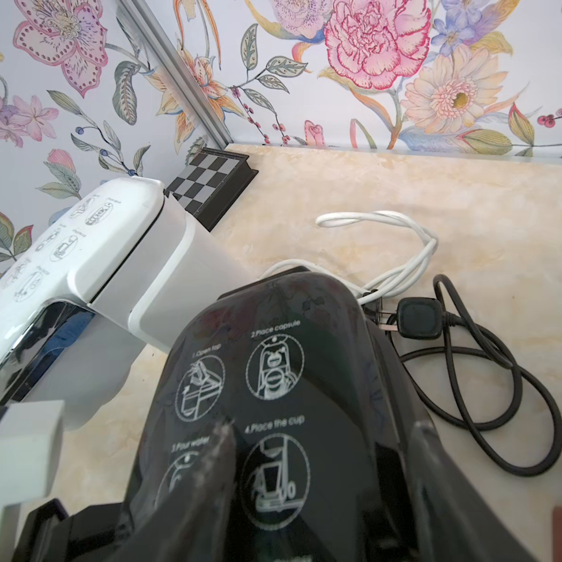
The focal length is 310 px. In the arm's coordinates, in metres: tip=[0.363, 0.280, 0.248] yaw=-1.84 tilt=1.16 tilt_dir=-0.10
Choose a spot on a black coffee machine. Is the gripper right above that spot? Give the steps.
Black coffee machine: at (292, 461)
Going straight down, the gripper lands at: (323, 448)
Offset right in the image ≈ -0.005 m
Offset up in the image ≈ -0.005 m
Image right, in the arm's axes = (cos(yaw), sin(yaw)) = (cos(-1.84), sin(-1.84)) = (-0.266, -0.964)
Image up, in the arm's axes = (-sin(yaw), cos(yaw)) = (0.964, -0.266)
Move = offset right × image right + offset up × image up = -0.005 × (-0.266, -0.964) + (-0.005) × (0.964, -0.266) = (-0.003, 0.006) m
Target = tip + move = (0.363, 0.280) + (-0.003, 0.006) = (0.360, 0.286) m
Distance to move = √((-0.003)² + 0.006²) = 0.007 m
Lined up (within 0.02 m)? 0.007 < 0.02, so yes
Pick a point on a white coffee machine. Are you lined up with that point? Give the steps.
White coffee machine: at (121, 272)
Going straight down, the gripper lands at: (323, 448)
Offset right in the image ≈ -0.157 m
Offset up in the image ≈ 0.113 m
Image right, in the arm's axes = (cos(yaw), sin(yaw)) = (cos(-1.84), sin(-1.84)) = (-0.266, -0.964)
Image up, in the arm's axes = (-sin(yaw), cos(yaw)) = (0.964, -0.266)
Move = offset right × image right + offset up × image up = -0.157 × (-0.266, -0.964) + 0.113 × (0.964, -0.266) = (0.151, 0.121) m
Target = tip + move = (0.363, 0.280) + (0.151, 0.121) = (0.514, 0.401) m
Distance to move = √(0.151² + 0.121²) = 0.193 m
Lined up (within 0.02 m)? 0.193 ≥ 0.02, so no
